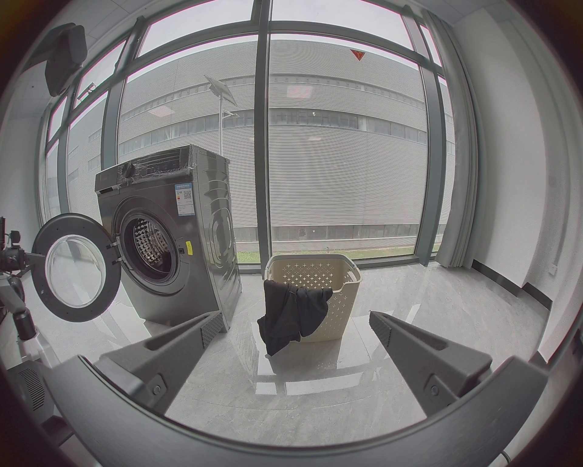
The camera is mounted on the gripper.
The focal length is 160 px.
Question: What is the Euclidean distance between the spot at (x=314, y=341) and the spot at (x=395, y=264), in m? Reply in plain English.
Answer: Straight-line distance, the spot at (x=314, y=341) to the spot at (x=395, y=264): 1.106 m.

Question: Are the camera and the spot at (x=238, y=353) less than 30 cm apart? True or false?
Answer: False

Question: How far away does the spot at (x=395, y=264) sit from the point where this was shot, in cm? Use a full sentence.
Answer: The distance between the lens and the spot at (x=395, y=264) is 129.5 cm.

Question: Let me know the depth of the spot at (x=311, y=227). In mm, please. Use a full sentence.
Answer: The spot at (x=311, y=227) sits 1193 mm from the camera.

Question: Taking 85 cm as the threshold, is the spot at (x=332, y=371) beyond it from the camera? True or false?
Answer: False

